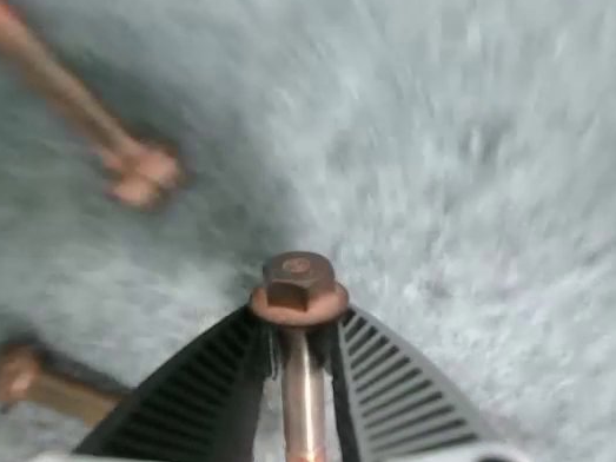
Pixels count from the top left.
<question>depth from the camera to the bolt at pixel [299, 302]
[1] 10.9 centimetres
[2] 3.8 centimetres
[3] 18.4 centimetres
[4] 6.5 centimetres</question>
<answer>1</answer>
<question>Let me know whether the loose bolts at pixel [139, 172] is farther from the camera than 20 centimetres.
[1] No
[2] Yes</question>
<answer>1</answer>
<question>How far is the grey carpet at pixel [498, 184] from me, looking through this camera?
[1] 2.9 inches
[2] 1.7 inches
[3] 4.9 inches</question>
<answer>3</answer>
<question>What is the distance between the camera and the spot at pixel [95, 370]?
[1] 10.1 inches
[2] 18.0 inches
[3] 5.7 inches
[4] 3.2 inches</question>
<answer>3</answer>
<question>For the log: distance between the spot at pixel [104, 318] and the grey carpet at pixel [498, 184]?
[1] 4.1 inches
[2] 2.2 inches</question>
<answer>1</answer>
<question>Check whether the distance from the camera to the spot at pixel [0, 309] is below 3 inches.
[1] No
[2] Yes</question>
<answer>1</answer>
